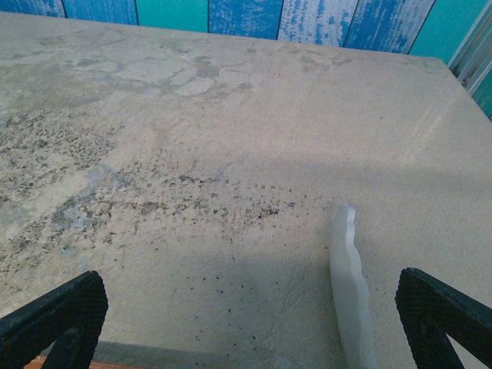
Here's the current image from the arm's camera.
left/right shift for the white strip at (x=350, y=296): Right 5.0 centimetres
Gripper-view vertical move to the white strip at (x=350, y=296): Down
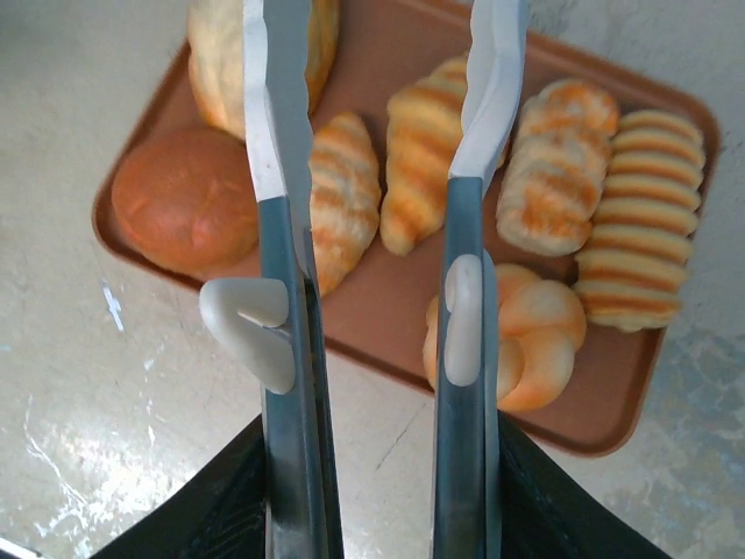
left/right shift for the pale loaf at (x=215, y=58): Left 10.0 centimetres
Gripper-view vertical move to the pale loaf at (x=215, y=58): Up
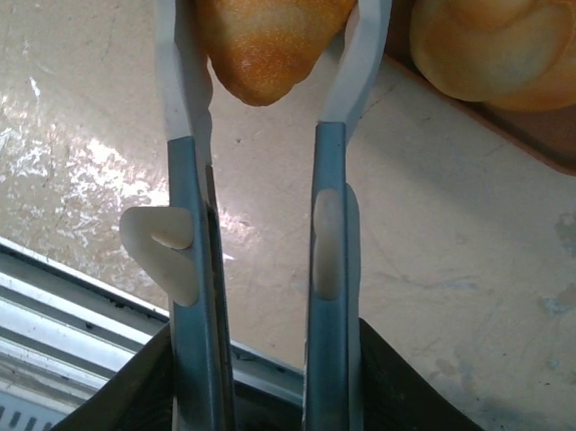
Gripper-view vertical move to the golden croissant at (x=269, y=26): Up
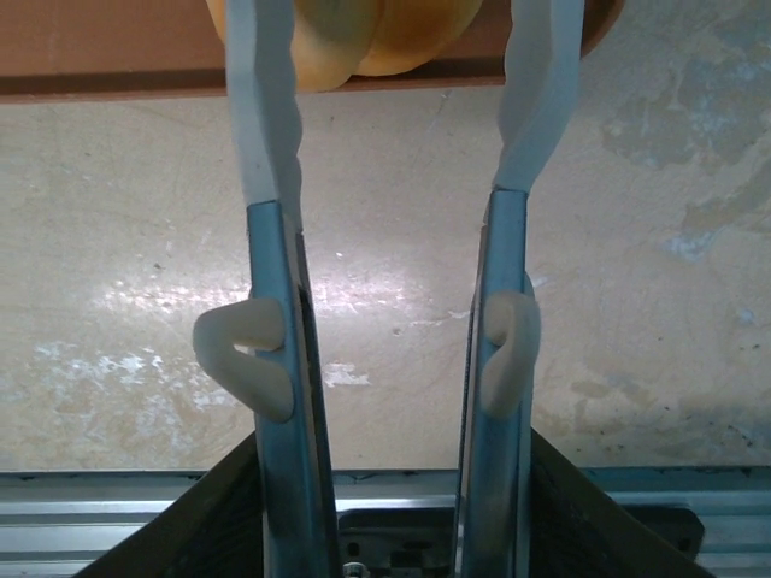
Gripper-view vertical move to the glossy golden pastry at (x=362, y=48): Up
